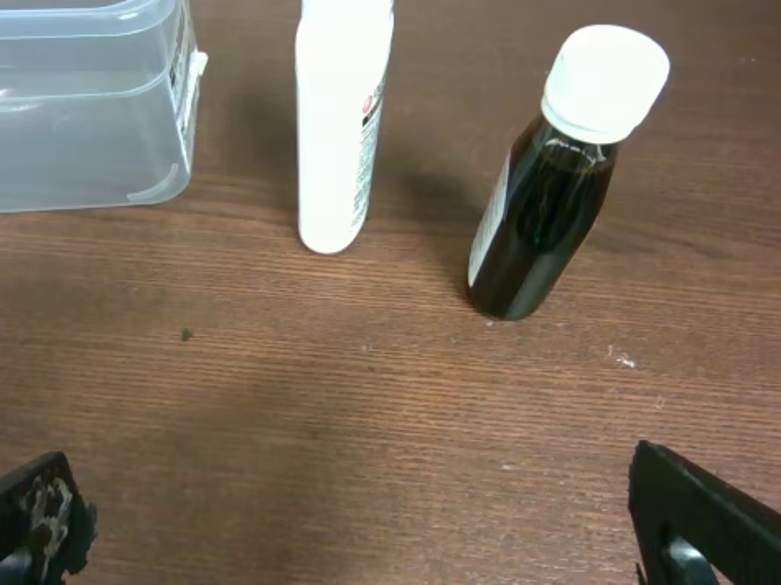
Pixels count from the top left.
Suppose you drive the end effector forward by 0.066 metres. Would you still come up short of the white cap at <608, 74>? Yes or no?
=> yes
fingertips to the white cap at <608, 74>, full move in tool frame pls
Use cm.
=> Move 7.7 centimetres to the right, 6.3 centimetres up and 8.9 centimetres forward.
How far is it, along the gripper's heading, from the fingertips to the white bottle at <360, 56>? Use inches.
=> 4.4 inches from the fingertips.
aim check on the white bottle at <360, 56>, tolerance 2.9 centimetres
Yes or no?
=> no
